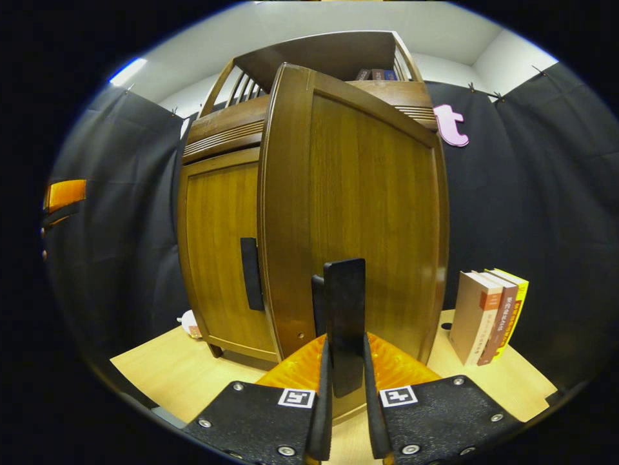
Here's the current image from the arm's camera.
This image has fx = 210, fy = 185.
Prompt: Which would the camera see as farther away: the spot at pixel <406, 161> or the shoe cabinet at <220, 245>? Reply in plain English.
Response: The shoe cabinet at <220, 245>.

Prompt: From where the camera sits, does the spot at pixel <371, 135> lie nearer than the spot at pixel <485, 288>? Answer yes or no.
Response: Yes.

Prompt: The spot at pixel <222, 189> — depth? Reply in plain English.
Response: It's 39.8cm away.

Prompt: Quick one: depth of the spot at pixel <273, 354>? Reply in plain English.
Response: Close to 40.5cm.

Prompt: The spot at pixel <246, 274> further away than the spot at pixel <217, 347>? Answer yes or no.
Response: No.

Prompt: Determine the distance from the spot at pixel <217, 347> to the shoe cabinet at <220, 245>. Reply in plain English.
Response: The distance is about 41.3cm.

